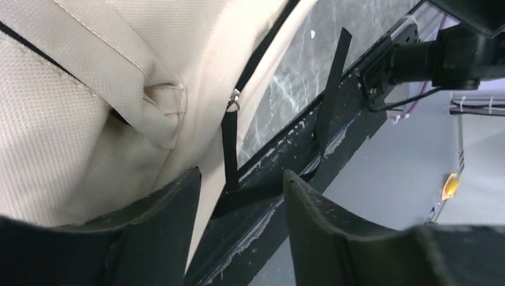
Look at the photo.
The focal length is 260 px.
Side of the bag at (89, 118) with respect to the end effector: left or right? Hmm, left.
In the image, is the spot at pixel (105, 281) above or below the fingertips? In the image, the spot at pixel (105, 281) is below the fingertips.
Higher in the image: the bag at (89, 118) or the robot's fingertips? The bag at (89, 118) is higher in the image.
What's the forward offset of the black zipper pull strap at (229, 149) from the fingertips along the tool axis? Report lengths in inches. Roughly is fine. 1 inch or so.
